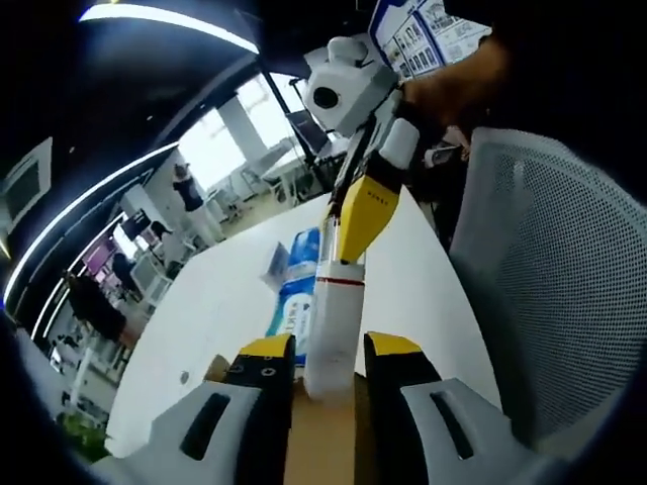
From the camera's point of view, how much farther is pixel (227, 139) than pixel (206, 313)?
approx. 393.0 centimetres
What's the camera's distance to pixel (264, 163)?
approx. 461.8 centimetres
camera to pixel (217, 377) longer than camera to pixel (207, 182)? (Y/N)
N
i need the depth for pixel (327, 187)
approx. 108.2 centimetres
